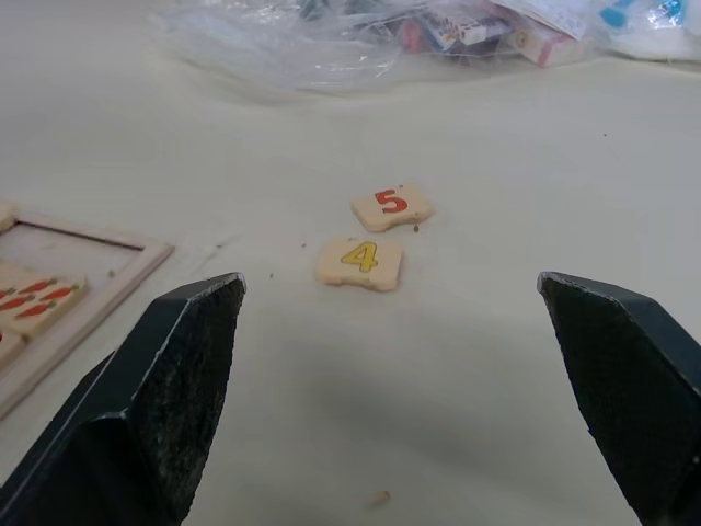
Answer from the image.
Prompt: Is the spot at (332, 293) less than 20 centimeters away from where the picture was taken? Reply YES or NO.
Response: YES

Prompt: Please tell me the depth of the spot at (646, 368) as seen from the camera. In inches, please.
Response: about 2.6 inches

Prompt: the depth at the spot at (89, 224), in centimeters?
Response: about 20.8 centimeters

